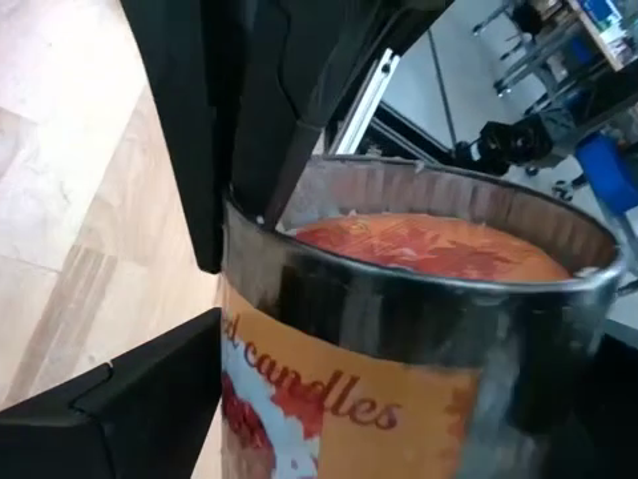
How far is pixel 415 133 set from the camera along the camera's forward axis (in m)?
0.607

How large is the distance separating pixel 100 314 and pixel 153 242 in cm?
6.1

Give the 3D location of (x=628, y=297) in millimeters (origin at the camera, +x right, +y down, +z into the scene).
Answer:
(2301, 430, 3053)

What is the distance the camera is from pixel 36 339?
0.232 m

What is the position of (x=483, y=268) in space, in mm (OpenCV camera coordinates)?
(36, 6, 93)

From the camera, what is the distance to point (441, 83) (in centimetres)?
337.2

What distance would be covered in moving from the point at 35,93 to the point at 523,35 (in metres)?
5.326

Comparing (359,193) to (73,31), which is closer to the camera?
(359,193)

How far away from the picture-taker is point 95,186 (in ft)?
0.965

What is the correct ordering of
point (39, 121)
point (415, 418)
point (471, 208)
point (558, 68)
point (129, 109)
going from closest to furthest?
point (415, 418)
point (471, 208)
point (39, 121)
point (129, 109)
point (558, 68)

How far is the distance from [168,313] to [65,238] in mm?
75

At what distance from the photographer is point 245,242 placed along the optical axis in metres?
0.071

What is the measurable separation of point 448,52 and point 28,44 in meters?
3.988

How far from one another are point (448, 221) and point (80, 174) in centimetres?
26.3

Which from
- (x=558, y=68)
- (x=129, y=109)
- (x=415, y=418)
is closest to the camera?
(x=415, y=418)

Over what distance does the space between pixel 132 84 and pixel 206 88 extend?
33.1 centimetres

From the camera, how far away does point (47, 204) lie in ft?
0.884

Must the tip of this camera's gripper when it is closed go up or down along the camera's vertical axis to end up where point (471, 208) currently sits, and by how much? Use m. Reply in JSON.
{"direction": "up", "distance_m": 0.029}

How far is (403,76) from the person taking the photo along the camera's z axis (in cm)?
297.3

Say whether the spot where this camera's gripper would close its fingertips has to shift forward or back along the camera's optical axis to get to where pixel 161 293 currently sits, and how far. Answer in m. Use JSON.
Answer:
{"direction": "forward", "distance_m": 0.177}

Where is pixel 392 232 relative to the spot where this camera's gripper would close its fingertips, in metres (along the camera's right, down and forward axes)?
(0.003, -0.022, 0.002)

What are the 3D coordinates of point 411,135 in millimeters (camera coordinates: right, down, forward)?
(130, -146, 600)

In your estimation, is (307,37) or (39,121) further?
(39,121)

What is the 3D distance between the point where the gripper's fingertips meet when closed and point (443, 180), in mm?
43

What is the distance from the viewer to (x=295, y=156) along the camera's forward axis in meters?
0.079

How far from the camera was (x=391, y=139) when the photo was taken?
0.559m
